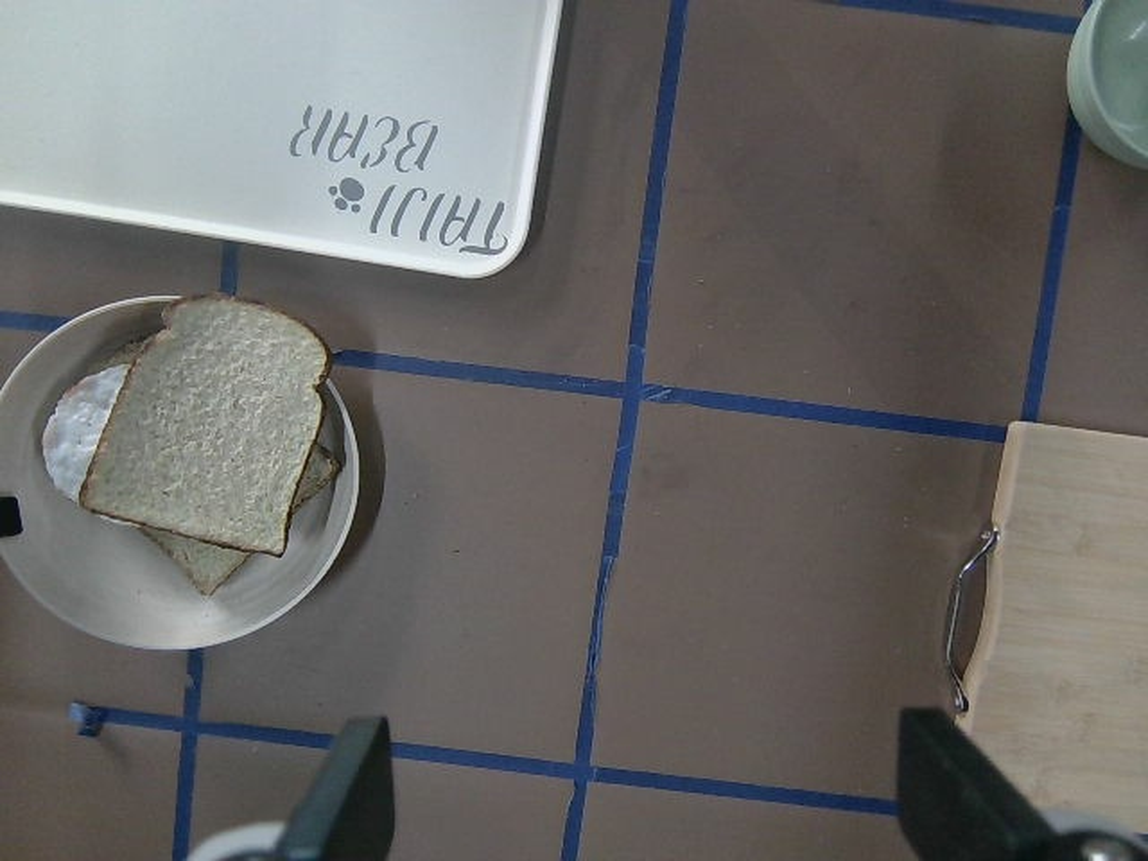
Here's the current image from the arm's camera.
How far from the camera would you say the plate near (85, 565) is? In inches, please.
19.5in
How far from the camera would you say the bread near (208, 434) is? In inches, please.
18.0in
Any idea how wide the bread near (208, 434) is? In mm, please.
105mm
